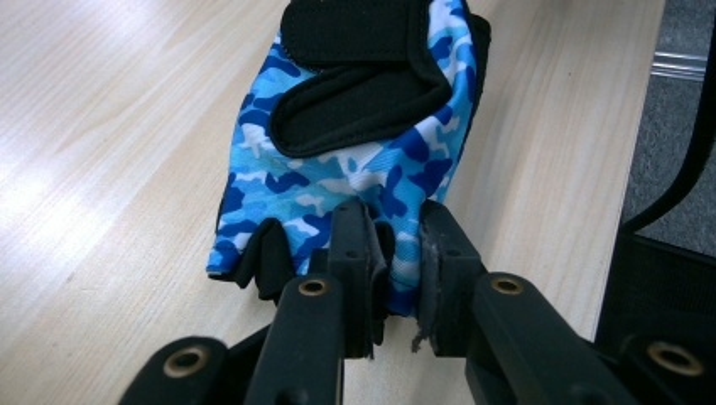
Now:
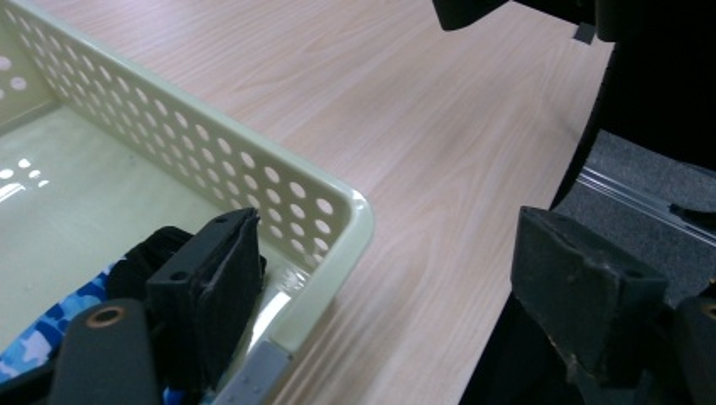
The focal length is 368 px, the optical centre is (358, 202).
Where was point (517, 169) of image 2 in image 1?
[528, 158]
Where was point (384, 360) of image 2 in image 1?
out of view
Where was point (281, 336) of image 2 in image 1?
out of view
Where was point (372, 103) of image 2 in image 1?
hidden
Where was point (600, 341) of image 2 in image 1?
on the gripper
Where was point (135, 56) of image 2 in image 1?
out of view
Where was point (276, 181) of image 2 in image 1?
out of view
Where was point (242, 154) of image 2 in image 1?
out of view
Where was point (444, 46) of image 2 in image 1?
out of view
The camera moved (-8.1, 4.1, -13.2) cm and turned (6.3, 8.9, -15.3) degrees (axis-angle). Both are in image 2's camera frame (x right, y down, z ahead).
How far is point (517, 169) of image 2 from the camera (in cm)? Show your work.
Match in image 1: (528, 158)
Lens distortion: small
With the camera's turn undone = (528, 158) rotated by (-6.3, -8.9, 15.3) degrees = (463, 236)
Shift in y = 236 - 169 = 67 px
Pixels from centre = 236 - 202 = 34 px
Depth = (focal length · move down - pixels from centre · move ahead) / shift = (368 · 4.1 - 34 · (-13.2)) / 67 = (1508.8 - (-448.8)) / 67 = 1957.6 / 67 = 29.2 cm
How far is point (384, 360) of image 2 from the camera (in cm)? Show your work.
Match in image 1: out of view, so can't triangulate
Depth by eye ≈ 19.2 cm
